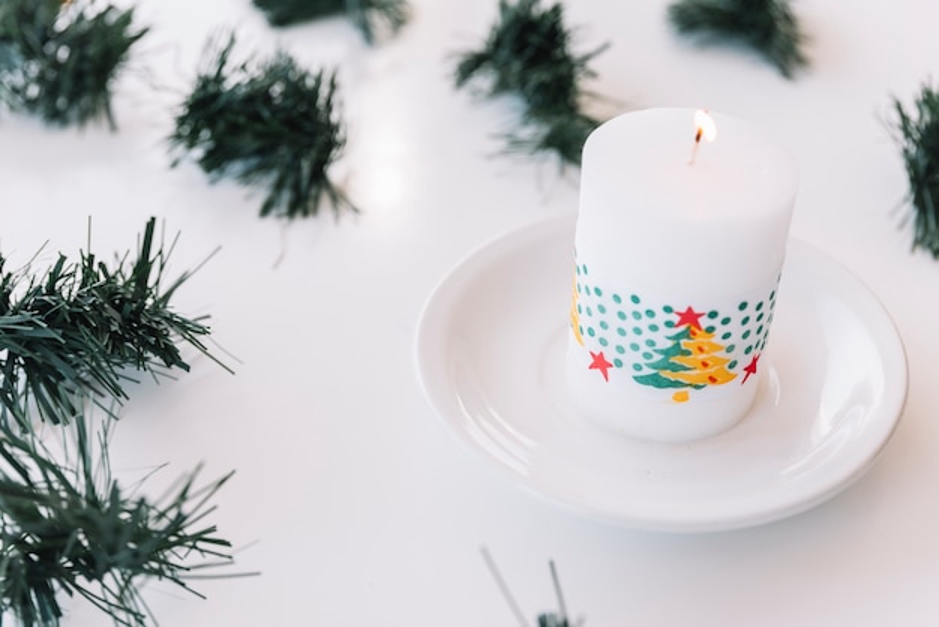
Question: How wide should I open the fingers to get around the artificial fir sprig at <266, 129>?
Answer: 5.7 centimetres

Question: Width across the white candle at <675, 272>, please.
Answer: 5.7 centimetres

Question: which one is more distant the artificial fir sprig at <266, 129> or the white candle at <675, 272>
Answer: the artificial fir sprig

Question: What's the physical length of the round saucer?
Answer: 14.6 centimetres

